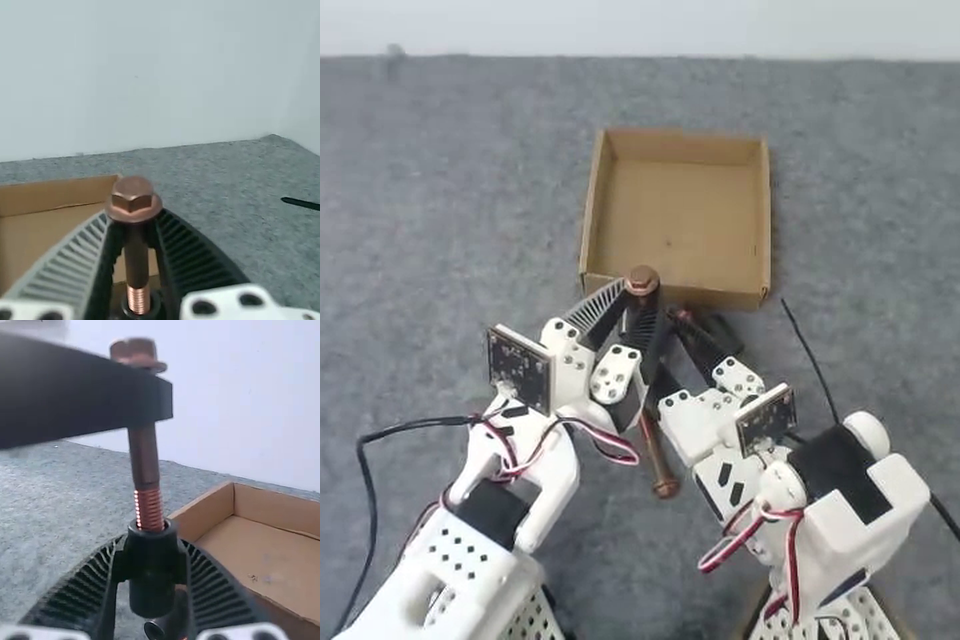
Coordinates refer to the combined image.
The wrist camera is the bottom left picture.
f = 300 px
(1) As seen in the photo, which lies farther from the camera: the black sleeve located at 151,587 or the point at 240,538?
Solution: The point at 240,538 is the farther one.
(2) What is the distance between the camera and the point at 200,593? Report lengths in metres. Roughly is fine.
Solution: The depth is 0.09 m.
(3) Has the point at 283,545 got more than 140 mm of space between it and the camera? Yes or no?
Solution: yes
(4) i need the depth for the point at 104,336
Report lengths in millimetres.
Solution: That's 495 mm.
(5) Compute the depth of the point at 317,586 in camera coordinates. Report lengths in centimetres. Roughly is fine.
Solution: I'd say 23 cm.
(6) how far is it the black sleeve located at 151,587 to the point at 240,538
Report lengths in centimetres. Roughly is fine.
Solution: Somewhere around 20 cm.
